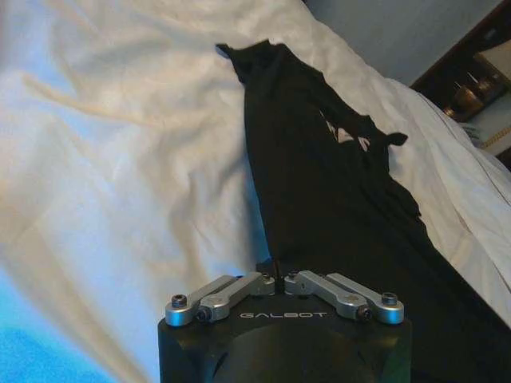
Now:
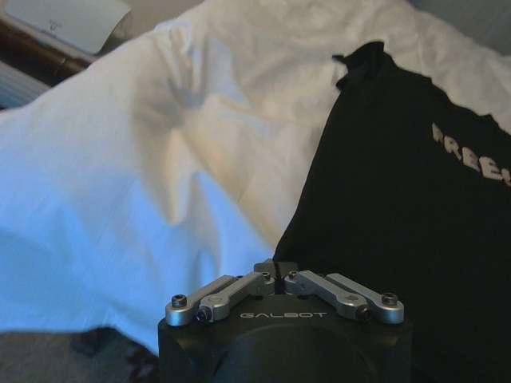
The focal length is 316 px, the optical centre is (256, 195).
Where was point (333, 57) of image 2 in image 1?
[216, 46]
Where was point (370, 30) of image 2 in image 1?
[264, 28]
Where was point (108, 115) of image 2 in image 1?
out of view
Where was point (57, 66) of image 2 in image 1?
out of view
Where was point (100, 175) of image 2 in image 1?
out of view
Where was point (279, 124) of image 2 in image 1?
[117, 125]
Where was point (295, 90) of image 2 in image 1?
[155, 81]
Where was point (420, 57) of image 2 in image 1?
[313, 64]
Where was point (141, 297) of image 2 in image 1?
out of view
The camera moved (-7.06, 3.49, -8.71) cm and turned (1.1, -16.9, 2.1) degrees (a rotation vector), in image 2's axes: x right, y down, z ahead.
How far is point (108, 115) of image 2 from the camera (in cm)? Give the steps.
Same point in image 1: out of view, so can't triangulate
Depth ≈ 28.7 cm
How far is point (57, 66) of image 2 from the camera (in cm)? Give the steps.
Same point in image 1: out of view, so can't triangulate
Depth ≈ 39.1 cm
